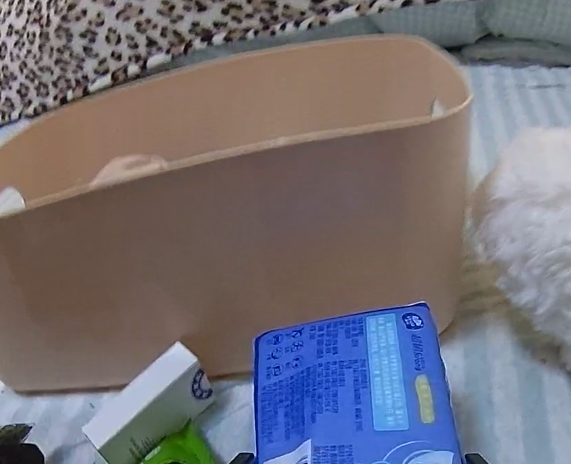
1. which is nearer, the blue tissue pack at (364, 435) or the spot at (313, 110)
The blue tissue pack at (364, 435) is in front.
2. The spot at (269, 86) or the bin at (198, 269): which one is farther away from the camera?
I'd go with the spot at (269, 86).
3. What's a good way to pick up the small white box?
Grip it gently by opposite sides.
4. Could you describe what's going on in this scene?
An open tan bin stands on a pale striped cloth, with a blue printed package, a small white box and something bright green in front of it. A fluffy white object sits to the right, and leopard-print fabric lies behind the bin. A few things can just be glimpsed inside the bin.
